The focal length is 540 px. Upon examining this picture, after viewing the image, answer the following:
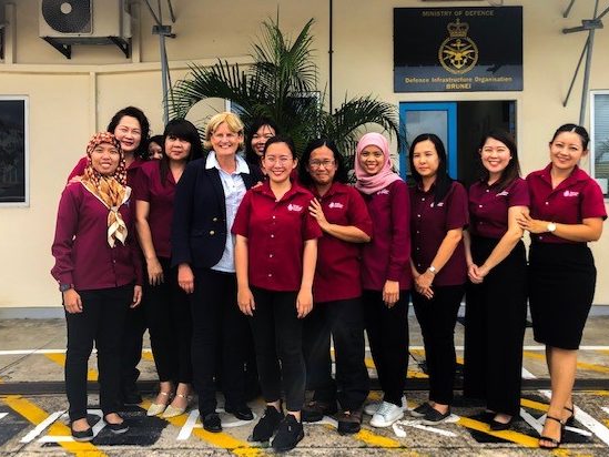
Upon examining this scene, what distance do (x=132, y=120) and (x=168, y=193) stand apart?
24.6 inches

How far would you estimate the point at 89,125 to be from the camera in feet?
21.9

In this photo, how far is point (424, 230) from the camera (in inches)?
136

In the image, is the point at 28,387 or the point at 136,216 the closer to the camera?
the point at 136,216

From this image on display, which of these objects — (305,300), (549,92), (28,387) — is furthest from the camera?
(549,92)

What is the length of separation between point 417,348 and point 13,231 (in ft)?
16.5

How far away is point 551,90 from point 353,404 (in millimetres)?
4892

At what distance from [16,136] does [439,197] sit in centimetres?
565

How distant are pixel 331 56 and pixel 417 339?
3.46 m

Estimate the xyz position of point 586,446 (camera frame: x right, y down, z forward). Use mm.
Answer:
(1674, 1295, 3178)

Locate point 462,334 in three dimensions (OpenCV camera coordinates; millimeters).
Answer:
(1711, 1150, 5840)

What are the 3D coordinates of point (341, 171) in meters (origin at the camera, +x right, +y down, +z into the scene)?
(0.24, -0.38, 3.56)

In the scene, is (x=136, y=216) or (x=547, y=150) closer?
(x=136, y=216)

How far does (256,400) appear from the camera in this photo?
397 centimetres

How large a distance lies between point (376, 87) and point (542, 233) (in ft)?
12.4

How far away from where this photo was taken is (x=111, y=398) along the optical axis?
11.6ft

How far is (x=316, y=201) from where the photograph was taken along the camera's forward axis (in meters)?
3.32

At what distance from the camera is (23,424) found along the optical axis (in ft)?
12.0

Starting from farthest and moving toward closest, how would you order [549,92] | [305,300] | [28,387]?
[549,92] → [28,387] → [305,300]

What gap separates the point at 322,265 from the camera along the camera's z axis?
3354 mm

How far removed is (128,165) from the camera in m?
3.82

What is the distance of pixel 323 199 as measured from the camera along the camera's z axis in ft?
11.1

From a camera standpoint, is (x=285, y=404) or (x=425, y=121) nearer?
(x=285, y=404)
